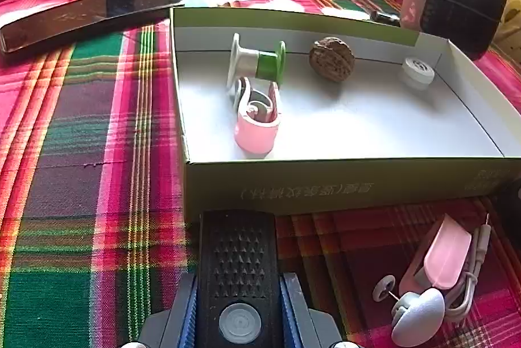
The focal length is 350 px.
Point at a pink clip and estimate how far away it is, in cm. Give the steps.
Location: (257, 109)
Edges: (236, 116), (280, 116)
Size in pixels = 280 - 236 = 44 px
True size ≈ 2.2 cm
Distance = focal length · true size / size in pixels = 350 · 2.2 / 44 = 17.5 cm
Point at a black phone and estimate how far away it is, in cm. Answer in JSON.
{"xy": [134, 6], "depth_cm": 25.9}
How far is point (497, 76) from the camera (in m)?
0.328
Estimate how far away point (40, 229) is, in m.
0.136
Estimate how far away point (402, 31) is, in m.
0.242
